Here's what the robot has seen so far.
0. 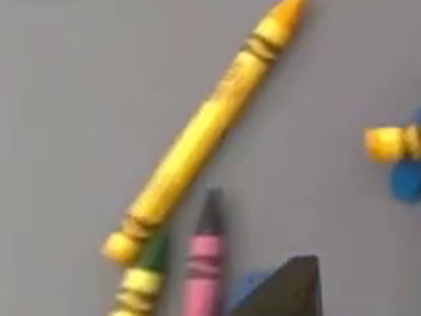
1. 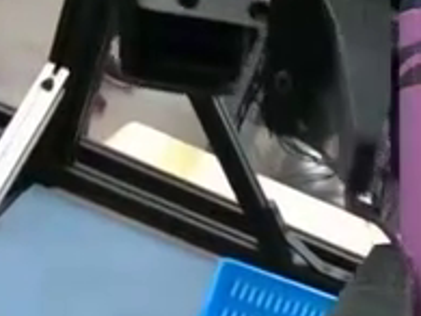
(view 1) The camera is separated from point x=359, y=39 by 15.2cm.
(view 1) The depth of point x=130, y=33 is 22.0cm.
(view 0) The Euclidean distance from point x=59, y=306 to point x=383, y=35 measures 11.9cm.
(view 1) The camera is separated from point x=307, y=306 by 54.4cm.
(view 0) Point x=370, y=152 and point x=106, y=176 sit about 8.1cm from each other.
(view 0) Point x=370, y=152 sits 17.8cm from the camera.
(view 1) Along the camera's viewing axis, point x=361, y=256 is 68.4cm out.
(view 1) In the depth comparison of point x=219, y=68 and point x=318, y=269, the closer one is point x=219, y=68.
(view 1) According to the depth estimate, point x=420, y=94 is 10.6cm from the camera.
